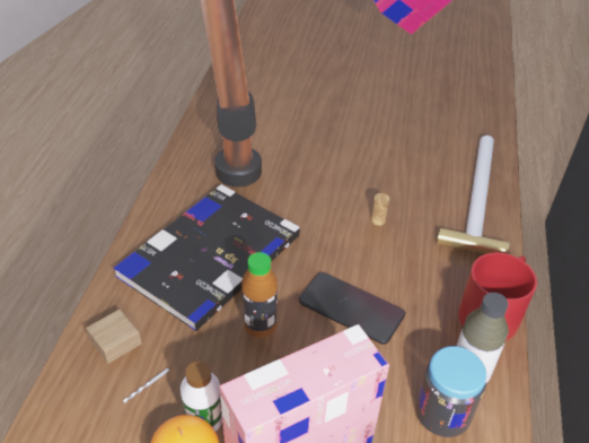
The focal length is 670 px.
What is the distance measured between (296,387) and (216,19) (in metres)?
0.565

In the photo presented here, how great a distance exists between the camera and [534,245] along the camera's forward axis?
2.399m

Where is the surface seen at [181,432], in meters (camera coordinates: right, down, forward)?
(-0.129, 0.240, 0.761)

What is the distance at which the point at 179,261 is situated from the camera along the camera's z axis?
103.9cm

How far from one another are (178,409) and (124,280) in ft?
0.802

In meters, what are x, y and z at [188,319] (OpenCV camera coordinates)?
(-0.151, 0.140, 0.959)

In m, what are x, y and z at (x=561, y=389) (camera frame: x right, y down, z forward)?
(0.774, 0.486, 1.949)

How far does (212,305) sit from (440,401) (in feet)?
1.162

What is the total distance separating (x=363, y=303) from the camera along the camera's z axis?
3.288 ft

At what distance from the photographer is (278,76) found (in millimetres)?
1461

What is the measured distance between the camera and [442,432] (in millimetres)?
844

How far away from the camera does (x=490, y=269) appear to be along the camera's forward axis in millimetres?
987

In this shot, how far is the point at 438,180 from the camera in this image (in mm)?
1225

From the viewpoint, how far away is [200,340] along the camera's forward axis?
955mm

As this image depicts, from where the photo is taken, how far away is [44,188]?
2551 mm

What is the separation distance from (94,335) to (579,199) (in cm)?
166.4
